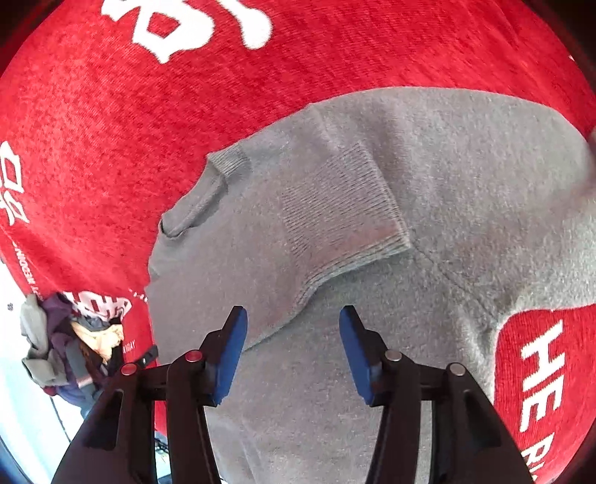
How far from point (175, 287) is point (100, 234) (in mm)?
166

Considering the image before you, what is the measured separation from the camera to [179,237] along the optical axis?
0.274 metres

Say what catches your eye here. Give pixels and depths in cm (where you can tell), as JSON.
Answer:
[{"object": "sweater", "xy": [447, 178], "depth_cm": 10.6}, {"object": "ribbed cuff", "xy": [346, 223], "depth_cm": 14.1}, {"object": "red cloth", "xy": [111, 111]}]

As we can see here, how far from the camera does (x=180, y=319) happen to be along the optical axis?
10.61 inches

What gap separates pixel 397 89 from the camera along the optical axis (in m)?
0.126

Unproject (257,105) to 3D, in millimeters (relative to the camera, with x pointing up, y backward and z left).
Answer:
(138, -177, 33)

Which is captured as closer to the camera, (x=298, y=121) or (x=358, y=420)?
(x=358, y=420)

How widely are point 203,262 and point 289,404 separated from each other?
175 millimetres

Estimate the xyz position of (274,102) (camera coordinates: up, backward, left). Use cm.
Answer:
(13.9, -17.6, 1.7)

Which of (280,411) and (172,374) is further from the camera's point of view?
(280,411)

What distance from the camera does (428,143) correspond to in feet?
0.368

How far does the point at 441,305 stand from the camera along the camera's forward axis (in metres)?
0.102

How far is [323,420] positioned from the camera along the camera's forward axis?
0.135 m

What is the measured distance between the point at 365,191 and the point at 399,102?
0.248ft

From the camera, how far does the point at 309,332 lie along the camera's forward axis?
0.496 feet

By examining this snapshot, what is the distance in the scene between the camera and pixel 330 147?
0.155m

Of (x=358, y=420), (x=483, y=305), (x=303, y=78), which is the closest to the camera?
(x=483, y=305)

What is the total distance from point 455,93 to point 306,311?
0.195 meters
